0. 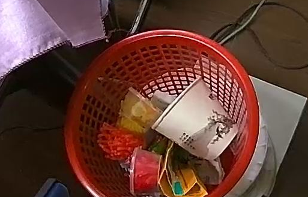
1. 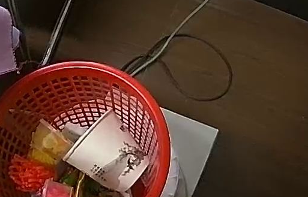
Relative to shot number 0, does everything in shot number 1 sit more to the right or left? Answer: left
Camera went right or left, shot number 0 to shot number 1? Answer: right
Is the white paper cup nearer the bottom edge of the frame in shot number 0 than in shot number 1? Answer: no
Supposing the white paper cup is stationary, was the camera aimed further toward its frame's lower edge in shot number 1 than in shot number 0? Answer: no
